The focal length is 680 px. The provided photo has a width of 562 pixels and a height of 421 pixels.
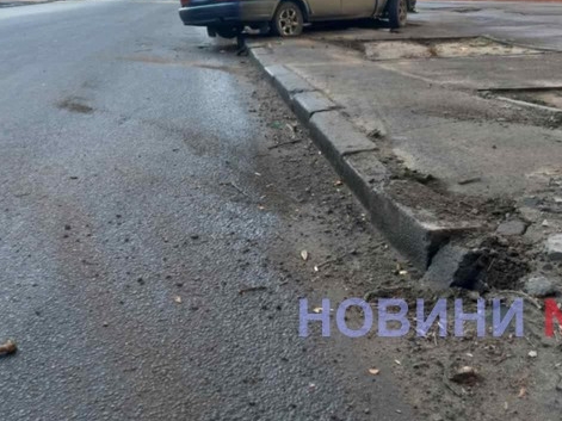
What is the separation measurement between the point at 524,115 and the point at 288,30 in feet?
24.1

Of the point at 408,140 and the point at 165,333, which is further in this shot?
the point at 408,140

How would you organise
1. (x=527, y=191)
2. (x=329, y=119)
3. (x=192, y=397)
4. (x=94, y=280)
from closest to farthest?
(x=192, y=397)
(x=94, y=280)
(x=527, y=191)
(x=329, y=119)

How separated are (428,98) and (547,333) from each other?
395 centimetres

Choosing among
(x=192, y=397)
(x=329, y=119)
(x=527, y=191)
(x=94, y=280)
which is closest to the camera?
(x=192, y=397)

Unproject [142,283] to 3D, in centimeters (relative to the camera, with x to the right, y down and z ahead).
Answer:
(-58, 30, 291)

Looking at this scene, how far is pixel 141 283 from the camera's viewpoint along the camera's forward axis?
2.91 metres

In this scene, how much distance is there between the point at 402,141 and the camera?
455 centimetres

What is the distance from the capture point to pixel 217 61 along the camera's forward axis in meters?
10.1

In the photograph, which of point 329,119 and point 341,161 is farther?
point 329,119

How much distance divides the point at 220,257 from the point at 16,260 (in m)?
0.91

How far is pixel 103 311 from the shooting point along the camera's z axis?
267 centimetres

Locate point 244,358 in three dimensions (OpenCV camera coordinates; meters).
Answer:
(-0.13, 0.51, 2.39)

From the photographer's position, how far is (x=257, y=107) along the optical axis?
21.8 ft

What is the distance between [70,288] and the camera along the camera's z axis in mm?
2854

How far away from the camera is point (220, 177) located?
4387 mm

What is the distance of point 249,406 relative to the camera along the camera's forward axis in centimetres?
214

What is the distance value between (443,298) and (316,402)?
831 mm

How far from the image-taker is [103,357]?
7.79 feet

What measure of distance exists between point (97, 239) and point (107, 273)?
0.42 m

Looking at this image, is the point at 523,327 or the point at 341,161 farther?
the point at 341,161

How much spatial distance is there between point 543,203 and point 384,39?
8.25 metres

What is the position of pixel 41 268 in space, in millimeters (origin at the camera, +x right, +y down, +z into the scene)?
(-1046, 253, 3022)
